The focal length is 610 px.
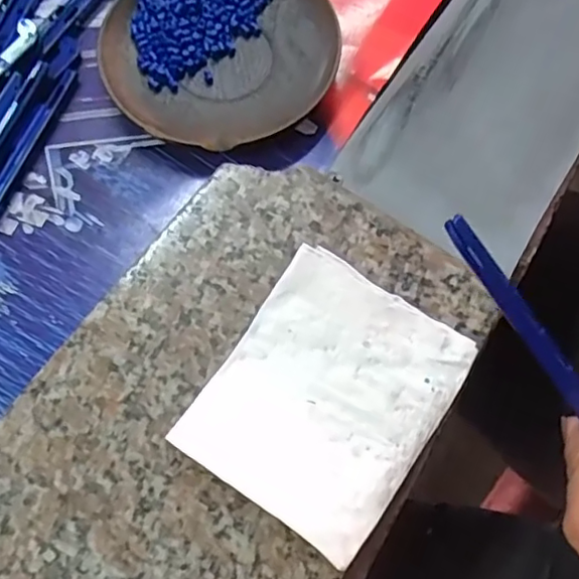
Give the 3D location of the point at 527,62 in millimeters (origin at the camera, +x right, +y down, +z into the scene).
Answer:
(116, -111, 303)

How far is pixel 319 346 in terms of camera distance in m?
0.231

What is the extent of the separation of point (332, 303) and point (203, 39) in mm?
160

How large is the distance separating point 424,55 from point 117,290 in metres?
0.188

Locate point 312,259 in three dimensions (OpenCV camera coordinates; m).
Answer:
(0.009, -0.012, 0.234)

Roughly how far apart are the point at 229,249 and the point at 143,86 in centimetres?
10.6

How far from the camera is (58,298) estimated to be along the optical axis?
26.5cm

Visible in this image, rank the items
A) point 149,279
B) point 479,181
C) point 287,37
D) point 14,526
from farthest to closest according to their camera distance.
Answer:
point 287,37 > point 479,181 > point 149,279 > point 14,526

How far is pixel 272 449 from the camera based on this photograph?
21.6 cm

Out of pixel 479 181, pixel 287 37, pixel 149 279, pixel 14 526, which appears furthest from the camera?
pixel 287 37

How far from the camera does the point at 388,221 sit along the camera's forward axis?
0.839 feet

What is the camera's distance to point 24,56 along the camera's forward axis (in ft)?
0.967

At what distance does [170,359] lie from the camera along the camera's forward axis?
9.13 inches

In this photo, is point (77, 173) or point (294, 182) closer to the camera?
point (294, 182)

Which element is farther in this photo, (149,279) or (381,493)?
(149,279)

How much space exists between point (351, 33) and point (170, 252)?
16.0 cm

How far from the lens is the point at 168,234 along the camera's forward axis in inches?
9.88

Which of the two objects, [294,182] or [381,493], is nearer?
[381,493]

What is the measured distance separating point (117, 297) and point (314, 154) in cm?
11.6

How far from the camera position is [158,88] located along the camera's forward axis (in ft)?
0.972

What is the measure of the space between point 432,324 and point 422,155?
0.089 m

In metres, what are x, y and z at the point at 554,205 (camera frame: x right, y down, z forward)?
(0.123, -0.039, 0.287)

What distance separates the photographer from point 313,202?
0.842ft
